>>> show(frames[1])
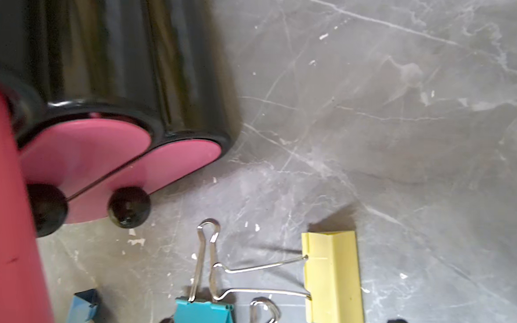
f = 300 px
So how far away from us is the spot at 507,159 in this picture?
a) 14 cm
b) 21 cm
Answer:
a)
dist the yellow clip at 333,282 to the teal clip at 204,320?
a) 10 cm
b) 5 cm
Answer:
a)
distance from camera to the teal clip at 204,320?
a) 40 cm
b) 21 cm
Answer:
b)
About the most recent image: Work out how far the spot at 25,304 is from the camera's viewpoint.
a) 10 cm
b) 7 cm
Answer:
a)
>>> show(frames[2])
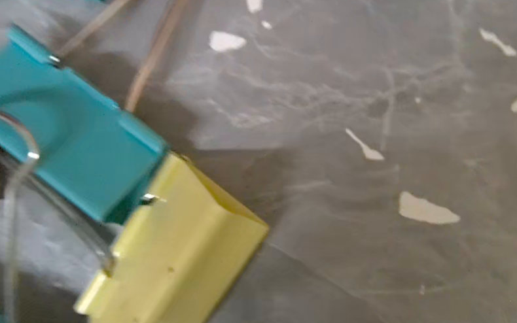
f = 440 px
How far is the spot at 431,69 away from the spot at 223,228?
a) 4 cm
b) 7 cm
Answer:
b)
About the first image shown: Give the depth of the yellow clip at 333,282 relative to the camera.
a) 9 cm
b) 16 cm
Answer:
b)
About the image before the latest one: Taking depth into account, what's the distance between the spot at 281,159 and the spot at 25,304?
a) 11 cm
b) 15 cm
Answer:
b)
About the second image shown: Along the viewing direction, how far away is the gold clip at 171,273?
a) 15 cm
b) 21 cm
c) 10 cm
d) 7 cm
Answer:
c)
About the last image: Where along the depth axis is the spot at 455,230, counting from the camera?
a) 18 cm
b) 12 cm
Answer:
b)
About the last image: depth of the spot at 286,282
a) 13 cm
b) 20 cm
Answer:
a)
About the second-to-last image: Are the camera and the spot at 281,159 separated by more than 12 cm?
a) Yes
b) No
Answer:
a)
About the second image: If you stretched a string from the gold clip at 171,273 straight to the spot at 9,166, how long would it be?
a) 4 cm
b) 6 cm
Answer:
b)
